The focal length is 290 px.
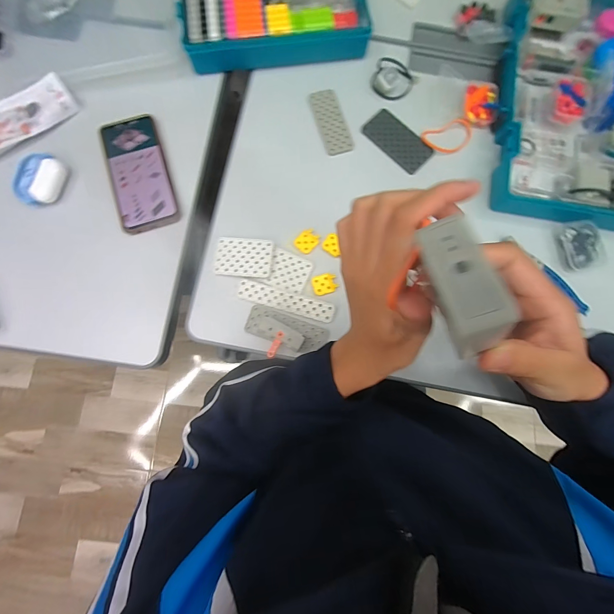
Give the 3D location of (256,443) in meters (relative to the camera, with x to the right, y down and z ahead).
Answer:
(-0.048, 0.131, 0.280)

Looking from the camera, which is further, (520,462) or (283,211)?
(283,211)

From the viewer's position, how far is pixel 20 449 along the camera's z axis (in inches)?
35.33

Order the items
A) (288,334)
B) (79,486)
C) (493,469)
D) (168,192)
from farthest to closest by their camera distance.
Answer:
(79,486) → (168,192) → (288,334) → (493,469)

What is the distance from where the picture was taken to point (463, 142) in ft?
1.370

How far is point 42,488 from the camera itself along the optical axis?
88.1 centimetres

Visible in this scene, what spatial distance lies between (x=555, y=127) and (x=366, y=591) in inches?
22.38

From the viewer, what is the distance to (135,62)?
418 millimetres

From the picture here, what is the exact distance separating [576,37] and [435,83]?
222 millimetres

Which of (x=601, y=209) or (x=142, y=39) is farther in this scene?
(x=142, y=39)

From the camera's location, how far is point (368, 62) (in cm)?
43.2

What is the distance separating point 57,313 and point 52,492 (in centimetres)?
81.7

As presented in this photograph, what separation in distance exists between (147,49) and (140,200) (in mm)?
232

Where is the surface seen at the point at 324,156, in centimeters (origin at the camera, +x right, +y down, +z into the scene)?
(2.5, -21.8, 42.4)

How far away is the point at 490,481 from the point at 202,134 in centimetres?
51.0

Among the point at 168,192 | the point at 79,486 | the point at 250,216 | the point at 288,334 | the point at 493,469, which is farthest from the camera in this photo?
the point at 79,486

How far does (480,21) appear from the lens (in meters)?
0.434

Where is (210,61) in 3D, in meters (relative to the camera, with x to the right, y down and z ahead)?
(-0.135, -0.342, 0.409)

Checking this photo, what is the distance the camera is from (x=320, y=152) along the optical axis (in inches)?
16.69

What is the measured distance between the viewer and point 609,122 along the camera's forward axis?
387mm

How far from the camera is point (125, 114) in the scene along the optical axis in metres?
0.409

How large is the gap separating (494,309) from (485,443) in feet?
0.809
